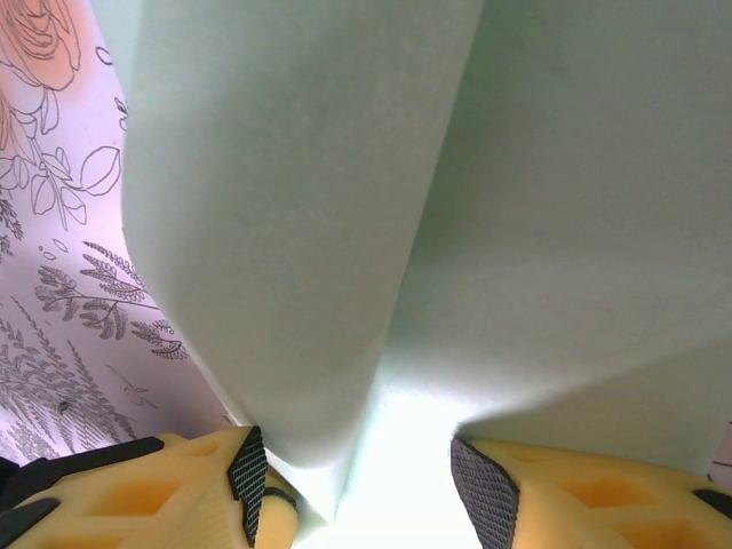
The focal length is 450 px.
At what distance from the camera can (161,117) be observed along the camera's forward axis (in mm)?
78

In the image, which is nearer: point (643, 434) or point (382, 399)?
point (643, 434)

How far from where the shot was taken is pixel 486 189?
0.200ft

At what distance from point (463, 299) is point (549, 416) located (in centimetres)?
2.6

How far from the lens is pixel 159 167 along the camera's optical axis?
8.5cm

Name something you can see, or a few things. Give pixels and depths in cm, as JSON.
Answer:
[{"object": "paper", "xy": [459, 170], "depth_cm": 6.1}]

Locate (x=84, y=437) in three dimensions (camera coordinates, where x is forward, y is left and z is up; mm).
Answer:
(203, 131, -75)

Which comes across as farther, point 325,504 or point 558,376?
point 325,504

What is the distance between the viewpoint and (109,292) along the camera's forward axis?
12.4cm

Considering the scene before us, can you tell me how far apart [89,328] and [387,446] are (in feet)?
0.34

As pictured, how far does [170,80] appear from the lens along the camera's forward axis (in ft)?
0.24

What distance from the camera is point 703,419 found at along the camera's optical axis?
0.06 m

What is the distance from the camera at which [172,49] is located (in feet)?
0.23

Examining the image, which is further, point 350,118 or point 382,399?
point 382,399

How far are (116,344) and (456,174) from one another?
12.5 centimetres

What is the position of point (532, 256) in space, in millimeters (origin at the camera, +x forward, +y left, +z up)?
(63, -23, 2)

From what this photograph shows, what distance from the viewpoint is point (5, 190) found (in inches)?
4.84

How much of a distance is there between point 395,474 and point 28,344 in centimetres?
16.1
